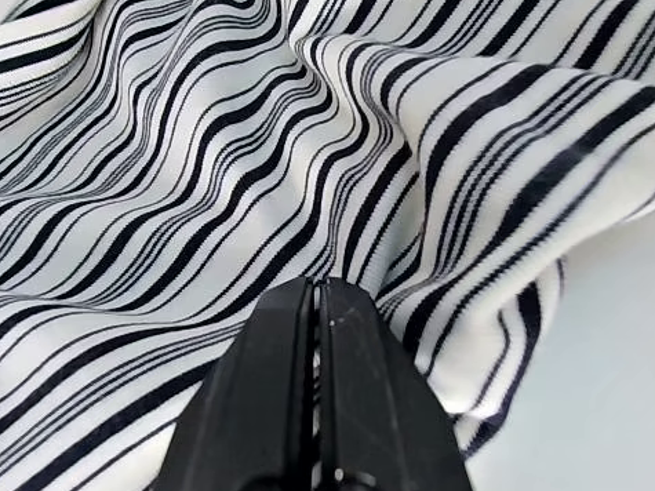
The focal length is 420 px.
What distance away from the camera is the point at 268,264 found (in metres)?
0.111

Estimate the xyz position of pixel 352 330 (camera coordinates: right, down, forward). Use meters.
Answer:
(0.004, 0.014, 0.070)

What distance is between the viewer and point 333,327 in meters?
0.071

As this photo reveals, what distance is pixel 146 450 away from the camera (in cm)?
7.7

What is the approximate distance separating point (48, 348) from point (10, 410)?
0.014 metres

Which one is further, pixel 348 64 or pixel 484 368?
pixel 348 64

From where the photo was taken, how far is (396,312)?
0.083 m

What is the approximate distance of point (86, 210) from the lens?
0.132 m

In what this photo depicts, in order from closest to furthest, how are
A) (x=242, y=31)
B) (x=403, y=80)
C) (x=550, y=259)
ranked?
(x=550, y=259) → (x=403, y=80) → (x=242, y=31)

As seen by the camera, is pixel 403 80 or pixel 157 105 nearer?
pixel 403 80

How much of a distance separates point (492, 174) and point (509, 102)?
0.016 meters

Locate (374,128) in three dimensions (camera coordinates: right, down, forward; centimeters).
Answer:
(1.2, -3.0, 10.9)

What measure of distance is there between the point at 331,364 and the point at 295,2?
0.119m

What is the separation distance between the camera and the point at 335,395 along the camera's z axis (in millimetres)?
60

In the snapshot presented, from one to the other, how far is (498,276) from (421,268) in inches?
0.81

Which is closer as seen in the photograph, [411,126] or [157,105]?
[411,126]

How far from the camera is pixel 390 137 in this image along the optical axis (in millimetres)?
105

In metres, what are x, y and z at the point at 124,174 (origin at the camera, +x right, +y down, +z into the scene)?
(-0.066, -0.023, 0.138)

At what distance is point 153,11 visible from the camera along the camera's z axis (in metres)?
0.163

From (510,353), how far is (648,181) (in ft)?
0.124

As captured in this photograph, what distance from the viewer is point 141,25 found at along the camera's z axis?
0.162 meters

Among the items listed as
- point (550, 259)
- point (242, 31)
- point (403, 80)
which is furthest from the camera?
point (242, 31)

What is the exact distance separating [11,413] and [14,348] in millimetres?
15
